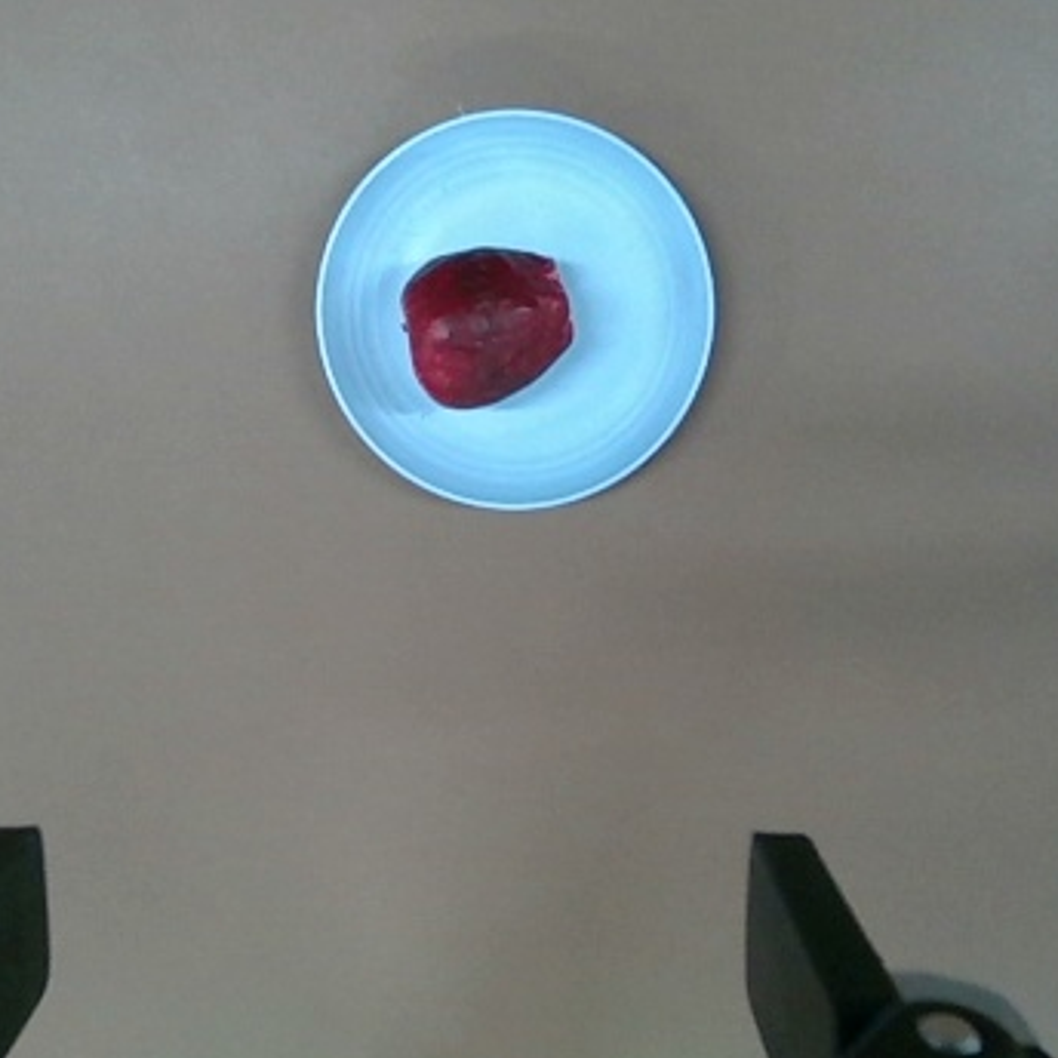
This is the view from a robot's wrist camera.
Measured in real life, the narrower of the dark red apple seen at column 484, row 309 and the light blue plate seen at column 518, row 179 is the dark red apple.
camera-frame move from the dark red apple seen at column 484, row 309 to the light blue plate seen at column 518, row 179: 2 centimetres right, 7 centimetres up and 6 centimetres forward
